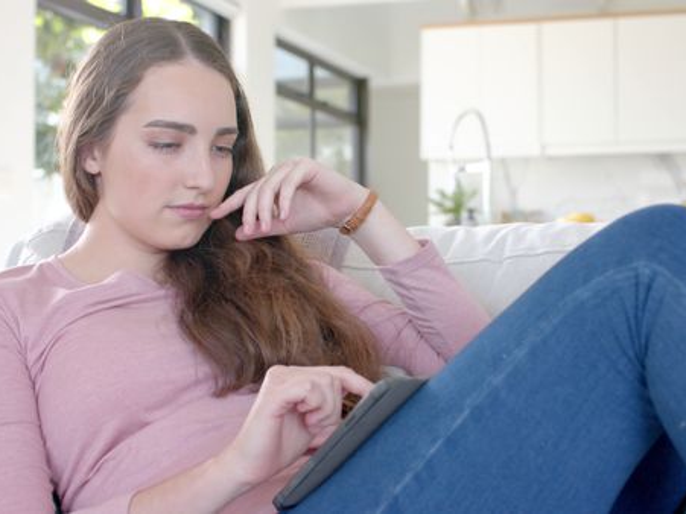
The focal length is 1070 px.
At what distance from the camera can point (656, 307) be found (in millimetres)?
916

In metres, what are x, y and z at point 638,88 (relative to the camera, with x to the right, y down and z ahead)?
(1.81, -1.03, 6.49)

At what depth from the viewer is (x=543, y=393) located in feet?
3.10

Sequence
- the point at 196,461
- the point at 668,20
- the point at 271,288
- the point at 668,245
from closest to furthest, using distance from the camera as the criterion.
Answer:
1. the point at 668,245
2. the point at 196,461
3. the point at 271,288
4. the point at 668,20

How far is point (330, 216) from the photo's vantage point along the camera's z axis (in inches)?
59.1

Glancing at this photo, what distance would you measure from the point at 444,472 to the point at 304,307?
0.51m

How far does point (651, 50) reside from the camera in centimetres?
644

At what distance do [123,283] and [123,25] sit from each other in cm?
36

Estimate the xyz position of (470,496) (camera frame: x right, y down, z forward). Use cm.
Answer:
(12, 22, 96)

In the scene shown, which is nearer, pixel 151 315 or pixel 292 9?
pixel 151 315

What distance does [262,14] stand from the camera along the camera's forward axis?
708 cm

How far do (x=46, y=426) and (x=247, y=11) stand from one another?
19.3ft

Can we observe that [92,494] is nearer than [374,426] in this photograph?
No

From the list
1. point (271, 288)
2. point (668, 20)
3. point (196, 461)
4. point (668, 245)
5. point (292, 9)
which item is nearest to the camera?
point (668, 245)

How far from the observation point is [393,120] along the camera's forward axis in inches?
385

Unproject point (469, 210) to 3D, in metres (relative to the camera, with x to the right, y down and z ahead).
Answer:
(0.64, -0.24, 5.39)

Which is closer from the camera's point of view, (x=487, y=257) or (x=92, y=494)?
(x=92, y=494)

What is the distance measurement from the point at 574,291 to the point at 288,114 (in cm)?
741

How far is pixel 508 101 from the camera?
667cm

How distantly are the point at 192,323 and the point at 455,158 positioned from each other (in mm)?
5608

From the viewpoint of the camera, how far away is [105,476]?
4.04 feet

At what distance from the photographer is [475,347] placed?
0.99 meters

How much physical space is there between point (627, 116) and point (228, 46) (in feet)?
8.40
